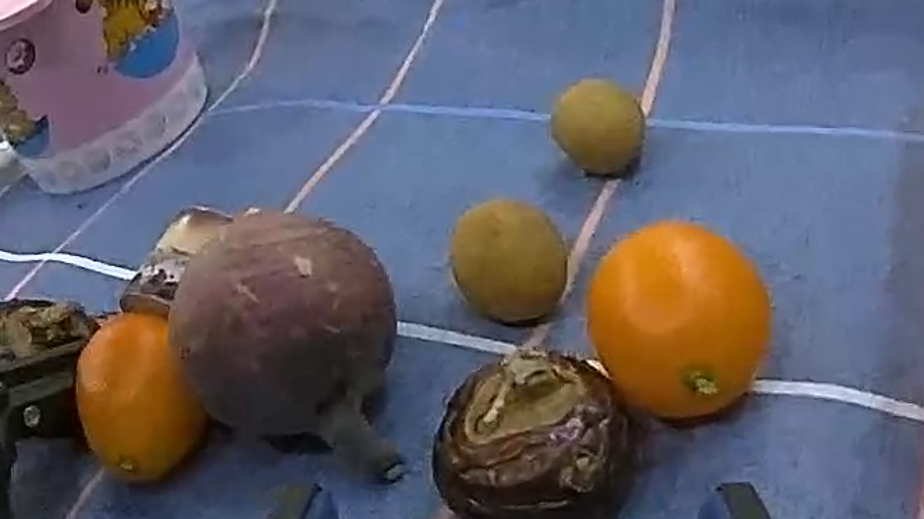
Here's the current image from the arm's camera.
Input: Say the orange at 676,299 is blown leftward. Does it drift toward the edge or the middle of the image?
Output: The middle.
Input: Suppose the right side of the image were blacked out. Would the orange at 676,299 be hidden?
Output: Yes.
